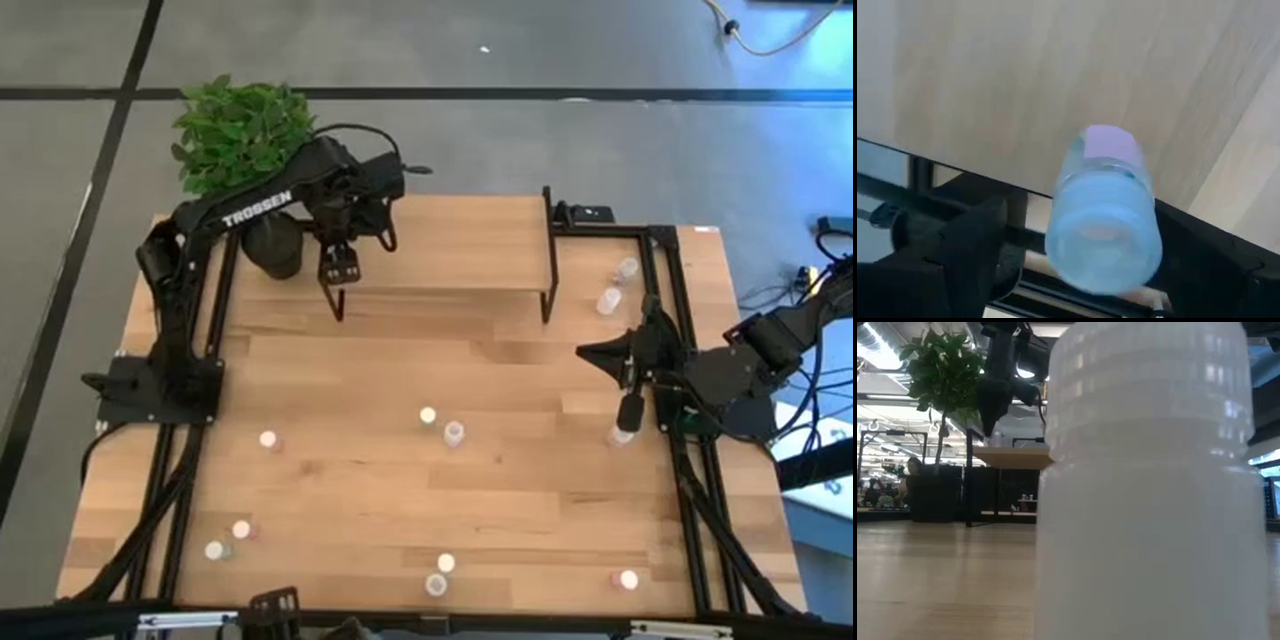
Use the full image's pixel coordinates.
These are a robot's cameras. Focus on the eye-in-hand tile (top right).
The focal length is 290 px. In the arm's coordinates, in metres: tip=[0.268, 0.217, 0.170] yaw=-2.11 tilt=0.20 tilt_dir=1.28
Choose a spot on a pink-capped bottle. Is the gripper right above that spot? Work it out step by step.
Pink-capped bottle: pixel (1105, 212)
Where the gripper would land: (1076, 211)
Error right in the image ≈ 0.010 m
Error up in the image ≈ 0.024 m
Image right, in the arm's axes = (cos(yaw), sin(yaw)) = (cos(-2.11), sin(-2.11)) = (-0.513, -0.858)
Image up, in the arm's axes = (-sin(yaw), cos(yaw)) = (0.858, -0.513)
Move = error right × image right + error up × image up = 0.010 × (-0.513, -0.858) + 0.024 × (0.858, -0.513) = (0.015, -0.021) m
New position = tip + move = (0.268, 0.217) + (0.015, -0.021) = (0.283, 0.196) m
Length of the move = √(0.015² + (-0.021)²) = 0.026 m
Lined up (within 0.02 m)? 0.026 ≥ 0.02, so no
